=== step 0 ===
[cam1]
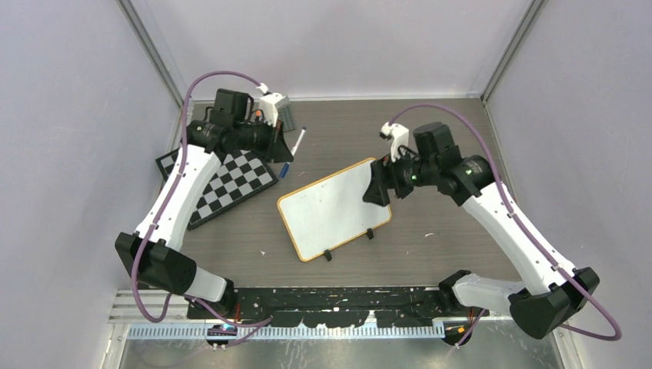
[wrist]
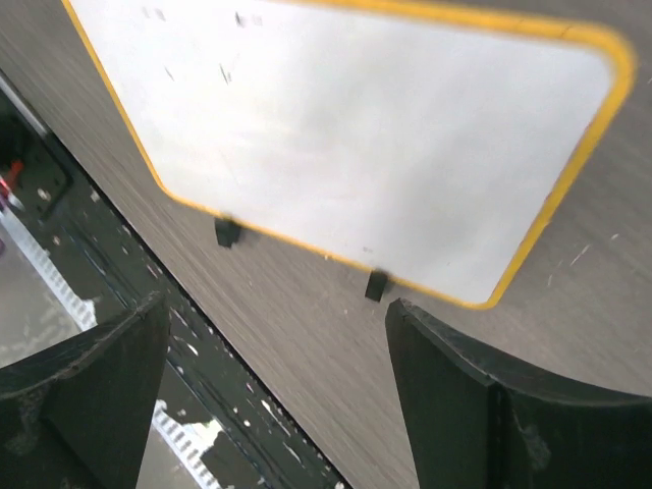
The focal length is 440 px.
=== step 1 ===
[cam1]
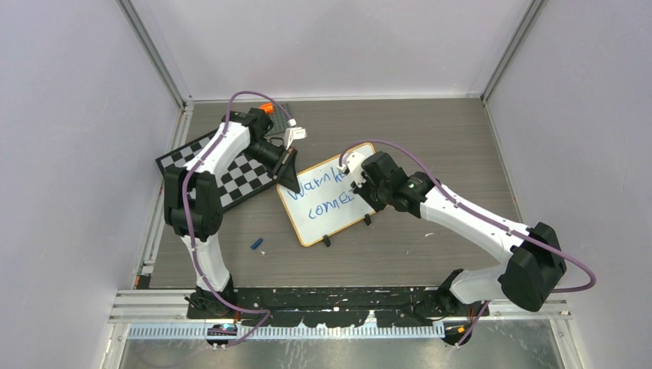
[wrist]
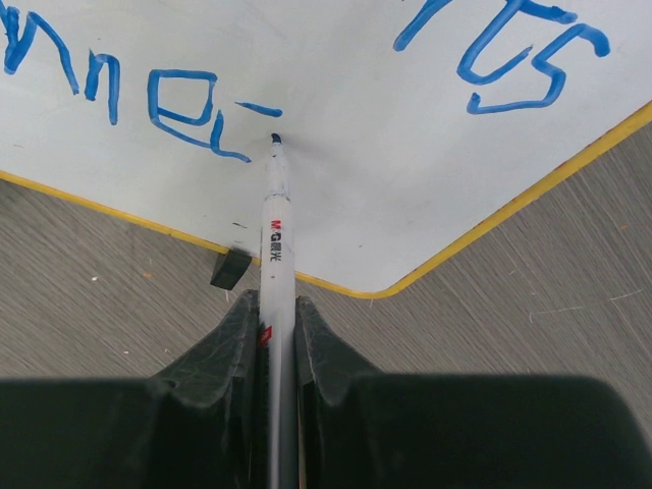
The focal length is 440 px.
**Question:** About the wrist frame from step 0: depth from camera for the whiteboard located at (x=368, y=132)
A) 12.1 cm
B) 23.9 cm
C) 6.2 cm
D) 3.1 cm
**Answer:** B

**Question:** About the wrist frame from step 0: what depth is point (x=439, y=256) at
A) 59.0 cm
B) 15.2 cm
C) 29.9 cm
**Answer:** C

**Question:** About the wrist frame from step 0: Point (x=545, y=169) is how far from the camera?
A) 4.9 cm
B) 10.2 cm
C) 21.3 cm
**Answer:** C

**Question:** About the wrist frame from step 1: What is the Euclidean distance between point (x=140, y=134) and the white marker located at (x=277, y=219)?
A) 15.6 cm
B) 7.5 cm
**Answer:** B

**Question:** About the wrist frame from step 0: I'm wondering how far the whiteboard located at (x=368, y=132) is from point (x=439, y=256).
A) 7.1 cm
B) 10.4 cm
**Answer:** B

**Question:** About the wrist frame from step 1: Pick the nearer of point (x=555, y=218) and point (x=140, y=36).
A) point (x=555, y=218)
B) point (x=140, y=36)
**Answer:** B

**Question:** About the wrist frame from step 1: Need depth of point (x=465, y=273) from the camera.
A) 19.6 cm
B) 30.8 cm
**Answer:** B

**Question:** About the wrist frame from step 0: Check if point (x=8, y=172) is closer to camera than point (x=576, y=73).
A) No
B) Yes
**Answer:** A

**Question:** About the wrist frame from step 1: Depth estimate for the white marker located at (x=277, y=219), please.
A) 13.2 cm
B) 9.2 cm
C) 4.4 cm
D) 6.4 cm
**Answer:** A

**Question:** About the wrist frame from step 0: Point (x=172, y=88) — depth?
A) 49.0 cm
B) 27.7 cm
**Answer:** B

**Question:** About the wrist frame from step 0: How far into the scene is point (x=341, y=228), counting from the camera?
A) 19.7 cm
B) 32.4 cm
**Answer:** B

